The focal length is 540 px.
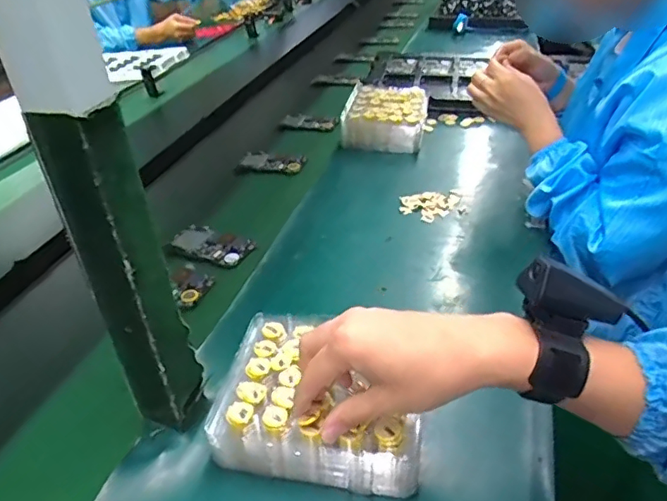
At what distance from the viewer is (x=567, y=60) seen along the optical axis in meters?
1.30

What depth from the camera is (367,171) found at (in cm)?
95.8

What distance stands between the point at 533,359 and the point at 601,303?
6.4 centimetres

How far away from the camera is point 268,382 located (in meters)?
0.47

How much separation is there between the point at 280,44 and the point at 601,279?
5.469ft

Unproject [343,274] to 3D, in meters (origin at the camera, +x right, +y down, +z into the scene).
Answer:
(0.012, 0.031, 0.684)

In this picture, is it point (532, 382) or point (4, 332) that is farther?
point (4, 332)

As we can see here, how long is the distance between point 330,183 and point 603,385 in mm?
597

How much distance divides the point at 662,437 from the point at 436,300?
0.32m

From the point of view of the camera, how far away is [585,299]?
371 mm

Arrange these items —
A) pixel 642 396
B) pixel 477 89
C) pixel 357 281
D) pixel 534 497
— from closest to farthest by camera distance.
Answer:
pixel 642 396 < pixel 534 497 < pixel 357 281 < pixel 477 89

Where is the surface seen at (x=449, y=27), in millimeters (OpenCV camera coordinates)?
(358, -687, 1671)

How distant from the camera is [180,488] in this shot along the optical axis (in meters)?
0.45

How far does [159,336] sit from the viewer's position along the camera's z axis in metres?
0.43

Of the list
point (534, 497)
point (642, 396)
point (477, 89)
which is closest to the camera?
point (642, 396)

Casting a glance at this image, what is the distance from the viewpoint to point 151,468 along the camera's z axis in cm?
46.7

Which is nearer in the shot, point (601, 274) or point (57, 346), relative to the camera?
point (601, 274)

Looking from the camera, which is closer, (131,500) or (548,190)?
(131,500)

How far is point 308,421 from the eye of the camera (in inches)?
16.99

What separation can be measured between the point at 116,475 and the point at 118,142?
0.939 feet

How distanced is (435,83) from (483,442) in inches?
37.32

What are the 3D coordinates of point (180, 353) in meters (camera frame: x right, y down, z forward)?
(-0.130, 0.087, 0.460)

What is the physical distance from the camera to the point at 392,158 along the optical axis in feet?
3.22
